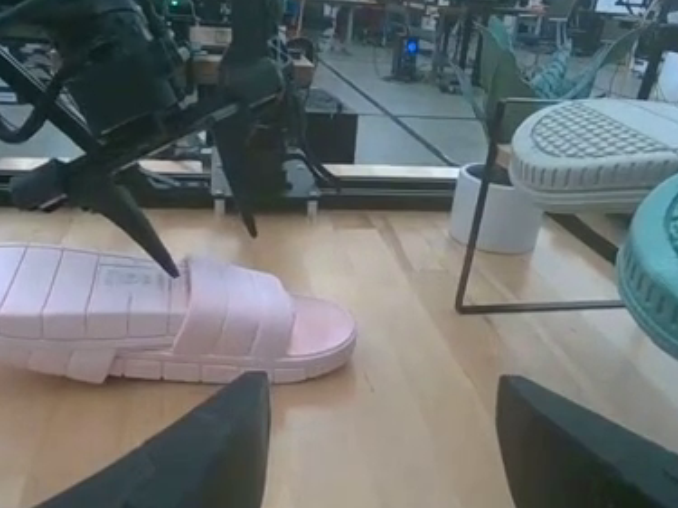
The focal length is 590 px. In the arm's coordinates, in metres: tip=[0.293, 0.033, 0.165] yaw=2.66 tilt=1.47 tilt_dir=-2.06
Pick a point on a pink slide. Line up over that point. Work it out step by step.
Pink slide: at (125, 313)
Where the gripper would land: below the picture
Error right in the picture ≈ -0.135 m
Error up in the picture ≈ 0.236 m
Picture right, in the arm's axes = (cos(yaw), sin(yaw)) = (cos(2.66), sin(2.66)) = (-0.886, 0.463)
Picture up, in the arm's axes = (-sin(yaw), cos(yaw)) = (-0.463, -0.886)
Move = error right · picture right + error up · picture up = -0.135 · (-0.886, 0.463) + 0.236 · (-0.463, -0.886) = (0.010, -0.272) m
Goal = tip + move = (0.293, 0.033) + (0.010, -0.272) = (0.303, -0.239) m
Distance to move = √(0.010² + (-0.272)²) = 0.272 m
Lined up before the move (within 0.02 m)? 0.272 ≥ 0.02, so no
